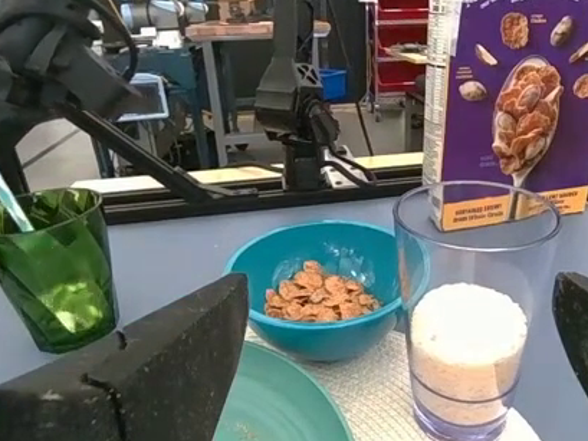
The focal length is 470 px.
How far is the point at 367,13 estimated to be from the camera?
345.1 centimetres

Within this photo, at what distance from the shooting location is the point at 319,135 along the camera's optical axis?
0.57m

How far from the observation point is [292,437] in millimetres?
271

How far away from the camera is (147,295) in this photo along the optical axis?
448 mm

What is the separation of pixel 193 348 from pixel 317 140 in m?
0.51

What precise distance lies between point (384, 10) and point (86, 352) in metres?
3.80

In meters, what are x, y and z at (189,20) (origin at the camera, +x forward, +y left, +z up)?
(2.583, 0.562, 1.090)

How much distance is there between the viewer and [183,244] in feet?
1.74

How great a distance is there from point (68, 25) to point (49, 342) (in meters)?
0.24

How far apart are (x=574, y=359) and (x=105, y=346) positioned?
89 millimetres

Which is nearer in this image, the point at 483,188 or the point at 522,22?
the point at 483,188

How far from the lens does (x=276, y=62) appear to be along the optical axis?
0.54 metres

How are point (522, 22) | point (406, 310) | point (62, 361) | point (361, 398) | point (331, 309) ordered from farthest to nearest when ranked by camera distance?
point (522, 22) → point (331, 309) → point (361, 398) → point (406, 310) → point (62, 361)

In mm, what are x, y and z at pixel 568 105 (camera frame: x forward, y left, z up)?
(453, -291, 122)

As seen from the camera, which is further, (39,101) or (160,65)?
(160,65)

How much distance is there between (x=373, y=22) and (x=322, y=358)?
356.5 centimetres

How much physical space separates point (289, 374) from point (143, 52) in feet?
7.63

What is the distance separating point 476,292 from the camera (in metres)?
0.20

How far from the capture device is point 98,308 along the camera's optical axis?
0.39 m

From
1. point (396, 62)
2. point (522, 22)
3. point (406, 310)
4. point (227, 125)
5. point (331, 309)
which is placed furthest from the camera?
point (396, 62)

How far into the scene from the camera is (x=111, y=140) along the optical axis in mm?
560

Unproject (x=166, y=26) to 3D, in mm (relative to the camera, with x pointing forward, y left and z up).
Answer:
(2363, 624, 963)

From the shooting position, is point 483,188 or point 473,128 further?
point 473,128
